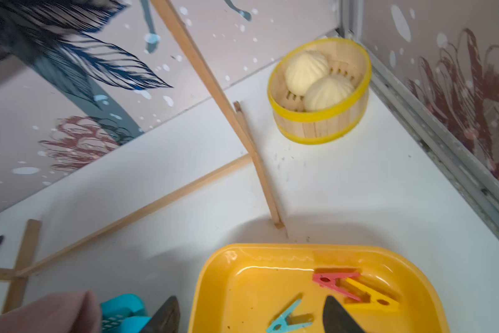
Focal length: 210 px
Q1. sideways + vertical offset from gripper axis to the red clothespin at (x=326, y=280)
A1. Go 0.097 m to the right and 0.131 m down.

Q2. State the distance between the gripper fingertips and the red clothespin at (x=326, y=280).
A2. Distance is 0.207 m.

